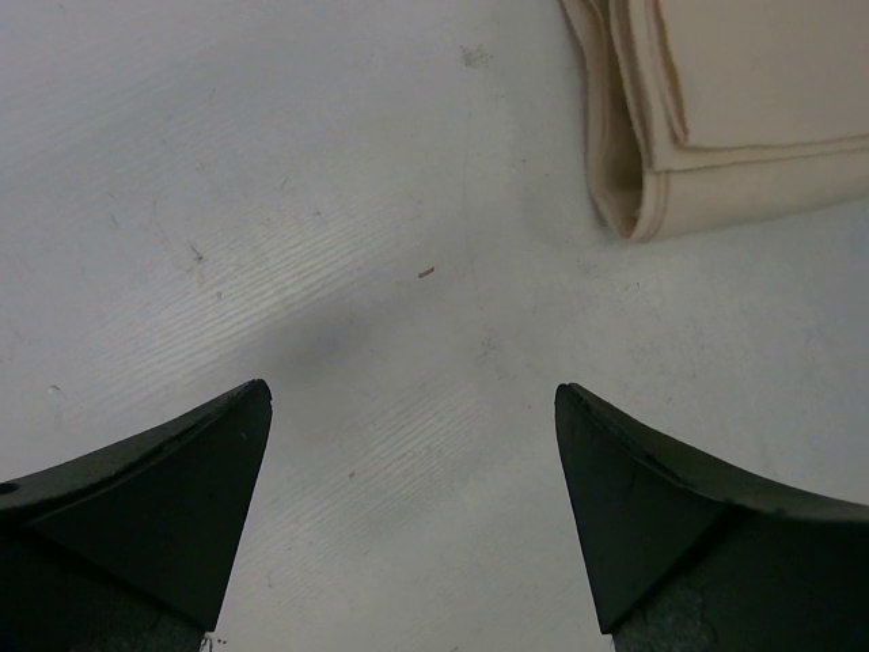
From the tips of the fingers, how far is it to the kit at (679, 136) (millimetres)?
From the fingertips, the distance to the kit at (679, 136) comes to 215 millimetres.
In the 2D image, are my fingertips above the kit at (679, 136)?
No.
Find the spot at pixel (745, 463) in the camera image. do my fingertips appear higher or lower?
The fingertips are higher in the camera image.
